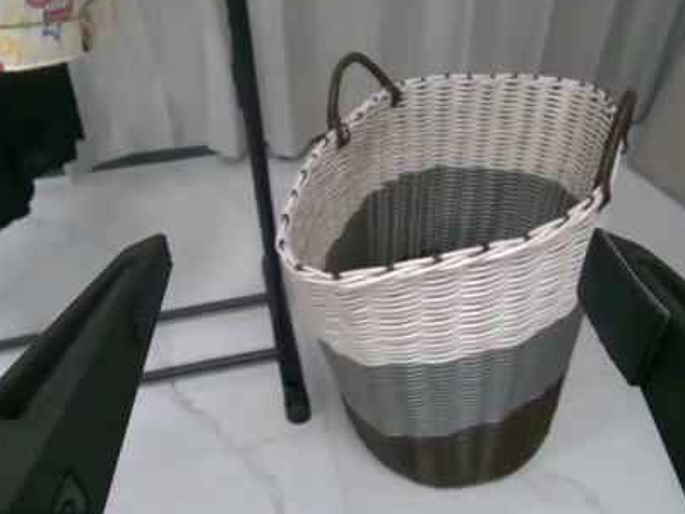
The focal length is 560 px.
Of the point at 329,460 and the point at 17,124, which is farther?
the point at 329,460

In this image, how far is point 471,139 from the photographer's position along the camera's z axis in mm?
837

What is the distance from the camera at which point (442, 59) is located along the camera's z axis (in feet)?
4.763

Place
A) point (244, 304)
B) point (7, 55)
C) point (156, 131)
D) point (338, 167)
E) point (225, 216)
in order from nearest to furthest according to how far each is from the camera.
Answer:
point (7, 55) → point (338, 167) → point (244, 304) → point (225, 216) → point (156, 131)

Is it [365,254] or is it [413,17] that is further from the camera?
[413,17]

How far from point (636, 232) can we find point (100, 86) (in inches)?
52.13

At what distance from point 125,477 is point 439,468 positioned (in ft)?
1.510

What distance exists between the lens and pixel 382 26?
4.540 feet

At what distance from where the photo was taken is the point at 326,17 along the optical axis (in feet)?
4.411

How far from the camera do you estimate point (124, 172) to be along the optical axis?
1.475m

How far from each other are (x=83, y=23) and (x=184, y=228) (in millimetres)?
736

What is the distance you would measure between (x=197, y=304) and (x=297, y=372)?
0.289 meters

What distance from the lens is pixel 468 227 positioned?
36.14 inches

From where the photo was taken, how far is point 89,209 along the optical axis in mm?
1348

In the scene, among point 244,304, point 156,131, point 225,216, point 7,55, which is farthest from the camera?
point 156,131

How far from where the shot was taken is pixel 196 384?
0.936 metres

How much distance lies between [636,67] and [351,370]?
152.8cm

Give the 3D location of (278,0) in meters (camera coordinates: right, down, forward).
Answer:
(-0.143, -0.568, 1.223)

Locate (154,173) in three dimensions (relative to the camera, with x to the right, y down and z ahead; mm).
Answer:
(-499, -221, 1464)

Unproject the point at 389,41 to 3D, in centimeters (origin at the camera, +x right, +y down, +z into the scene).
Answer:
(11.9, -54.8, 141.2)

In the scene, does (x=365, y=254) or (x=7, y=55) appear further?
(x=365, y=254)

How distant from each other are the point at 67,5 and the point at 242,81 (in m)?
0.230

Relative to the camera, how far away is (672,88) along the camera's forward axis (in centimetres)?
129.2
